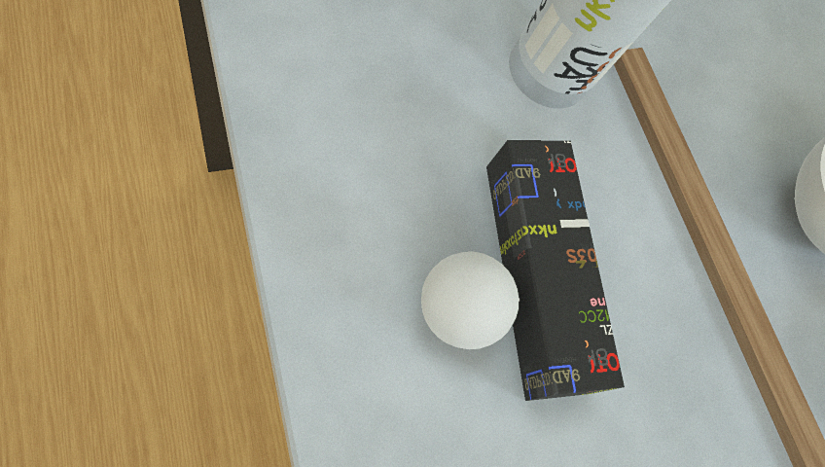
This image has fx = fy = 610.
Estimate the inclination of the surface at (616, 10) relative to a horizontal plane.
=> 90°.
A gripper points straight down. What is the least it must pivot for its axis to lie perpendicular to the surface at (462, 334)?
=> 63°.
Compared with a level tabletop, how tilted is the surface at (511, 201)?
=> 90°.
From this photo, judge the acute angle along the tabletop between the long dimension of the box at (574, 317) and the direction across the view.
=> 83°.
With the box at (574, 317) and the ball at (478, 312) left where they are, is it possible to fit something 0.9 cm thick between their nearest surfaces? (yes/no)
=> No.
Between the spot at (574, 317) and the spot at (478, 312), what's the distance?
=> 4.9 cm.
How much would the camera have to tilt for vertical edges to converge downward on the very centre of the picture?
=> 24°.
